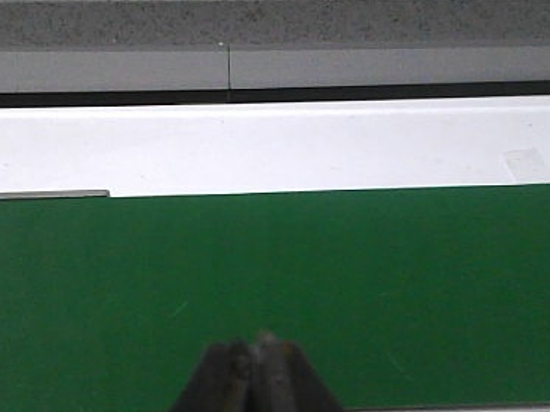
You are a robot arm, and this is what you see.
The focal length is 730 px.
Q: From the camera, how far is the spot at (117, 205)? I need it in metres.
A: That's 0.42 metres.
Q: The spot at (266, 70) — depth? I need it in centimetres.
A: Around 61 centimetres.
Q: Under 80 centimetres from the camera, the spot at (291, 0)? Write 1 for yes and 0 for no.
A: 1
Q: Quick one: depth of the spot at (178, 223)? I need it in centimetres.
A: Close to 41 centimetres.
